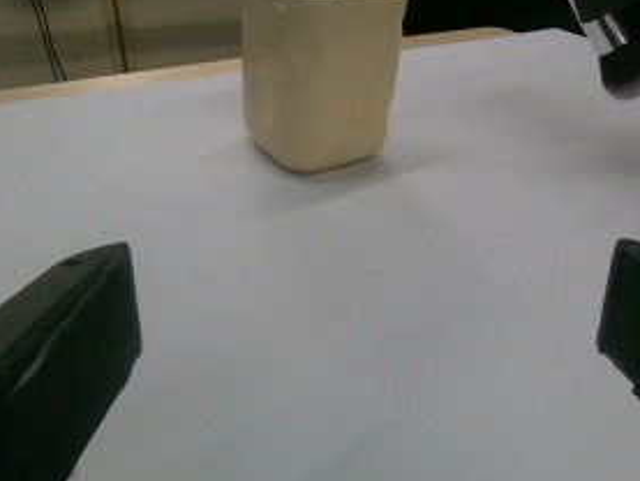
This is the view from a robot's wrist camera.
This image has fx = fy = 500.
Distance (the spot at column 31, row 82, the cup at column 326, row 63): 131.6 centimeters.
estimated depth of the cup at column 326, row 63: 27.7 centimeters.
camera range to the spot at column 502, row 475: 17.3 centimeters.
